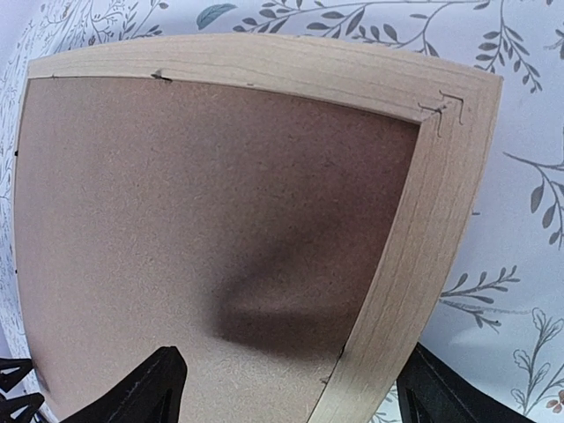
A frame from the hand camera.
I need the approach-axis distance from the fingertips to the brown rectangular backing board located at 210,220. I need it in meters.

0.033

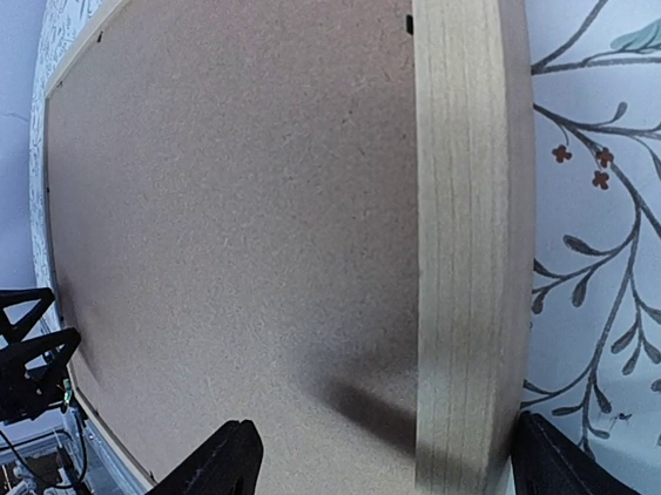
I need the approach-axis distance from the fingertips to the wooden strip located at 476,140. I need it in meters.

0.012

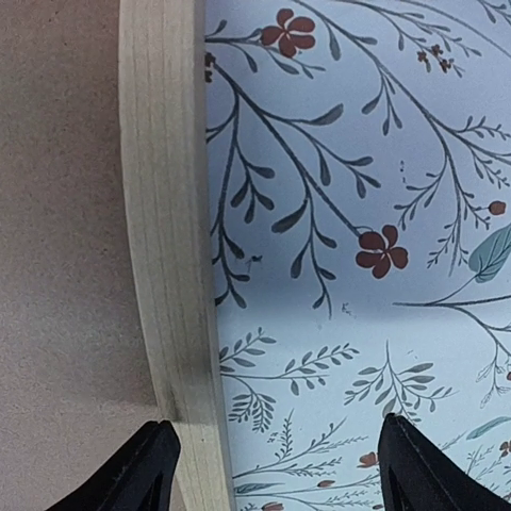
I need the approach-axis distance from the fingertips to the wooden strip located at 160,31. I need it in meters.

0.028

